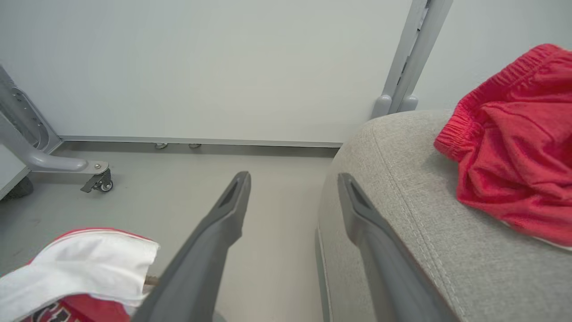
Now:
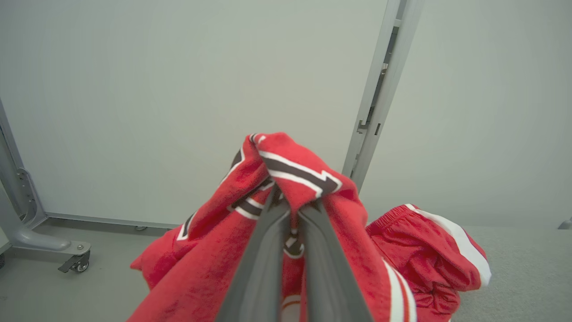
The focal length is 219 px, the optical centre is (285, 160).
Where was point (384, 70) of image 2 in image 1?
out of view
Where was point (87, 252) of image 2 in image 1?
[107, 171]
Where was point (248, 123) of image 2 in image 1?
out of view
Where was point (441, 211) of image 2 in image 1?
hidden
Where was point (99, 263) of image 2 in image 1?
[124, 182]
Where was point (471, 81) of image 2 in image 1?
out of view
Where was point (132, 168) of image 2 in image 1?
[130, 72]
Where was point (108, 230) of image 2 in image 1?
[128, 151]
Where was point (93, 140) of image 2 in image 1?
[74, 39]
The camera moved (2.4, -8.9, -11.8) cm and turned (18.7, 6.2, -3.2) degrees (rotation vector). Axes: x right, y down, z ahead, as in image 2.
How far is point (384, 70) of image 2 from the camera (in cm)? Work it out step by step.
In image 1: out of view, so can't triangulate
Estimated depth: about 57.6 cm
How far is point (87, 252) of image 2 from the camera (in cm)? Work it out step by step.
In image 1: (107, 171)
Lens distortion: too large to triangulate
Estimated depth: about 61.3 cm
